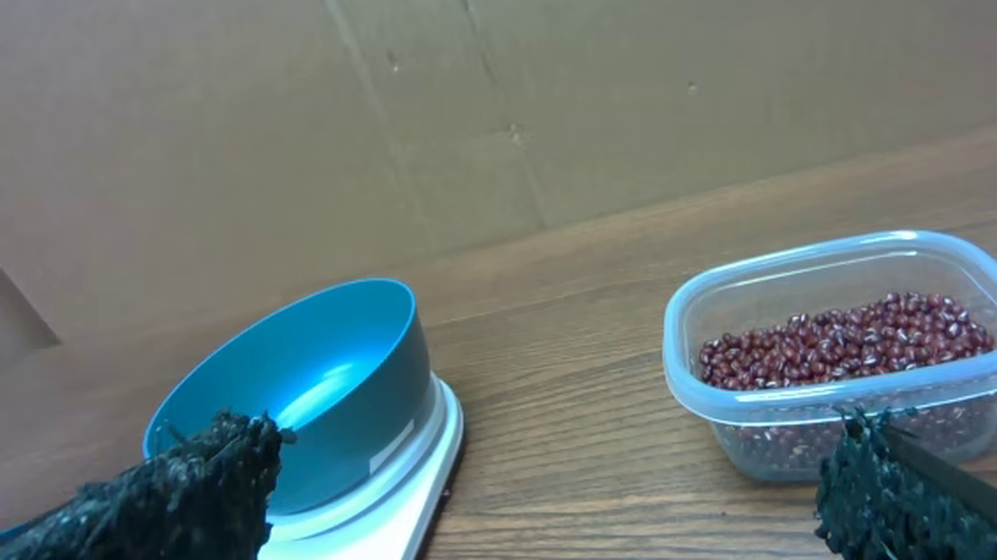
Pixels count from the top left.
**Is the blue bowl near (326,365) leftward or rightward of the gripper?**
left

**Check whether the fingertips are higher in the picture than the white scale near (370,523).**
yes

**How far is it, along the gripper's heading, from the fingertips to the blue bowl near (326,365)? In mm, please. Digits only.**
271

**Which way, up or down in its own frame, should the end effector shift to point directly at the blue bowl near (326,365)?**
down

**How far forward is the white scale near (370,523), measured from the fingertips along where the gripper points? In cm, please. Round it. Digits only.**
15

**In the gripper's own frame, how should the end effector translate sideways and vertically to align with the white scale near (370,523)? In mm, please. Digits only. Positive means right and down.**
-105, 201

